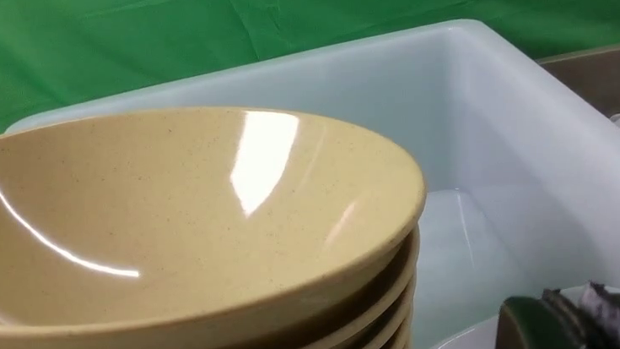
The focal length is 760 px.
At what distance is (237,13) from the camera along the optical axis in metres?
0.643

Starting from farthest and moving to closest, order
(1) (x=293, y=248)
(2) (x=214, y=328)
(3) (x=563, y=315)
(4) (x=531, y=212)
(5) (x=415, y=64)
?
1. (5) (x=415, y=64)
2. (4) (x=531, y=212)
3. (1) (x=293, y=248)
4. (2) (x=214, y=328)
5. (3) (x=563, y=315)

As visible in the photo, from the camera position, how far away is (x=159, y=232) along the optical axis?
366 mm

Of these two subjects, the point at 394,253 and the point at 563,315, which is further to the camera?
the point at 394,253

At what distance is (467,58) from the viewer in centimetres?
61.0

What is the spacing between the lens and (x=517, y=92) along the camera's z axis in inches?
20.08

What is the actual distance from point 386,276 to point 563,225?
243 millimetres

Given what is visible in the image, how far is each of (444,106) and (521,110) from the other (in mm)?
146

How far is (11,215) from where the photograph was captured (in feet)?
1.121

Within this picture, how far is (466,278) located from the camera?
56.2 centimetres

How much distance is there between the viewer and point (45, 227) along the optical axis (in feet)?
1.150

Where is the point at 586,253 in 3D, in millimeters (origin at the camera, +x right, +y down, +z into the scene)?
(153, 43, 431)

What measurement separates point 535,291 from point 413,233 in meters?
0.291

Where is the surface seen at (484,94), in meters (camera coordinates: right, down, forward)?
(0.131, -0.061, 0.580)

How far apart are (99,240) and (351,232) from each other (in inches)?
5.03

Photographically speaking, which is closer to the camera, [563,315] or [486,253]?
[563,315]

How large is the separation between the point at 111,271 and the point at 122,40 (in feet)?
1.096

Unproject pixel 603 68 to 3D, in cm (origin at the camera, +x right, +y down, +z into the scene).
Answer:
(25.8, -9.4, 68.4)

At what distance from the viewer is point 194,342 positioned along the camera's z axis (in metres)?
0.207

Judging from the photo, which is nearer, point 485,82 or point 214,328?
point 214,328

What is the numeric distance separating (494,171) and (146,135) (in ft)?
0.977

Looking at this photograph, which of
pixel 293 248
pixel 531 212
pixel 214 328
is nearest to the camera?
pixel 214 328

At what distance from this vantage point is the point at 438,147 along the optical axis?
2.171 ft
